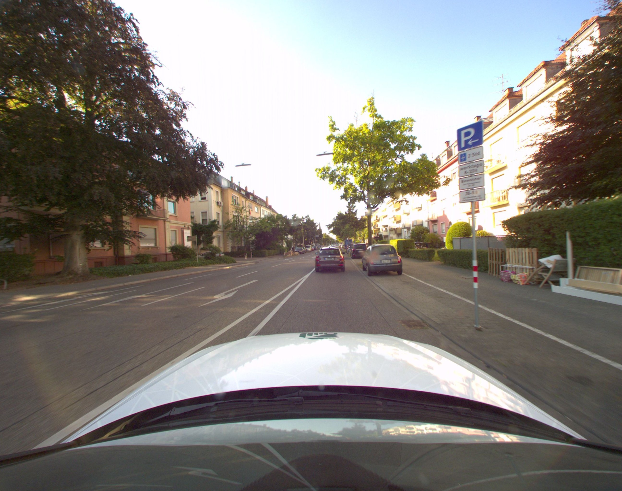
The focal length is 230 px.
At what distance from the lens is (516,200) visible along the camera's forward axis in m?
17.7

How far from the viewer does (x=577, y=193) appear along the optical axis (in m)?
8.23

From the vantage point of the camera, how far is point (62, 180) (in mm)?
9562

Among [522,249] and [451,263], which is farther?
[451,263]

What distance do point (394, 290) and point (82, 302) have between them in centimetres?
1039

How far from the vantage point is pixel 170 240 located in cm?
2677

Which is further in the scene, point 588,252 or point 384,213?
point 384,213

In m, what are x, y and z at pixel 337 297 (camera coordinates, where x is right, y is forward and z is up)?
(0.66, 6.99, -1.58)

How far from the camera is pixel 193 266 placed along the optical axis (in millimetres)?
21860

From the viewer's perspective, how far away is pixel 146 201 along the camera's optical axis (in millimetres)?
14606

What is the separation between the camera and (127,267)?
1778 cm

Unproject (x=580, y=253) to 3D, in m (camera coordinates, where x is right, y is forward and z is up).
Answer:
(7.09, 6.22, -0.24)

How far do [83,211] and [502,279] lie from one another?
18311 millimetres

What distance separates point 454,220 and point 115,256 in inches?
1365

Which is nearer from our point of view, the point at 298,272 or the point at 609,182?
the point at 609,182

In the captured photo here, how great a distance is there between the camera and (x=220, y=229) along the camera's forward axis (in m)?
38.7

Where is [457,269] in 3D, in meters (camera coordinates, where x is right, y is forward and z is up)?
(7.19, 11.73, -1.25)

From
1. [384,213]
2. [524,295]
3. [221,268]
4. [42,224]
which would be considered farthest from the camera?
[384,213]

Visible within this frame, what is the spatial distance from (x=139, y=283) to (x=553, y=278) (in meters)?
17.8

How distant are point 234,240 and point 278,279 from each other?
3302cm

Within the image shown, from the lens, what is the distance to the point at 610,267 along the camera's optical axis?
552 cm

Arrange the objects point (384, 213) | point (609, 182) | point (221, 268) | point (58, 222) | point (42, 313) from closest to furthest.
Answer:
1. point (42, 313)
2. point (609, 182)
3. point (58, 222)
4. point (221, 268)
5. point (384, 213)

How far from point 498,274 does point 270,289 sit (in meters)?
8.39
